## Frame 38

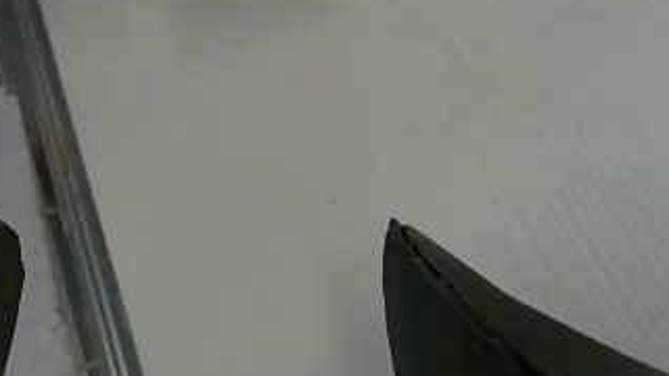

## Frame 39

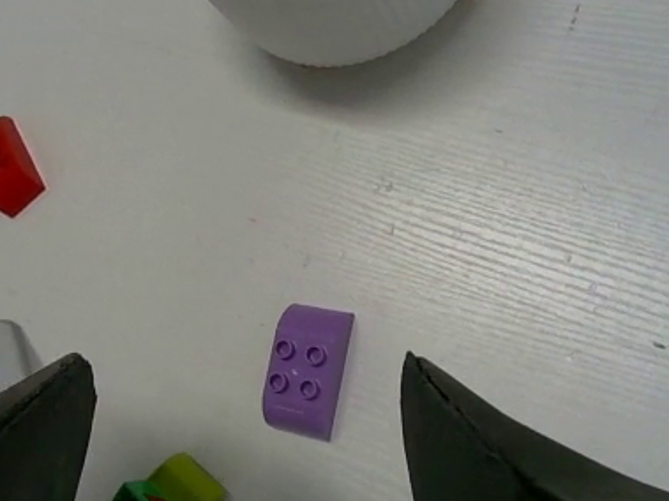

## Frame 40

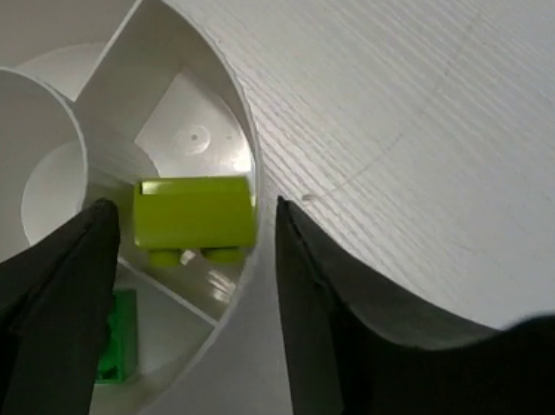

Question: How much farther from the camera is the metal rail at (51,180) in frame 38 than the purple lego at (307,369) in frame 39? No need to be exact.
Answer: 16cm

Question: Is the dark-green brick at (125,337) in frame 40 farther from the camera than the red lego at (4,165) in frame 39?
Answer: no

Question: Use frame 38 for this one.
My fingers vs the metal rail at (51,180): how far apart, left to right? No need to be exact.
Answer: 10cm to the left

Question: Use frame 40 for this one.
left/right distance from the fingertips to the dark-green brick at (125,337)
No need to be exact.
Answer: 3cm to the left

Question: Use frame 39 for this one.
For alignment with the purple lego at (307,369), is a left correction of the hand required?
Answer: no

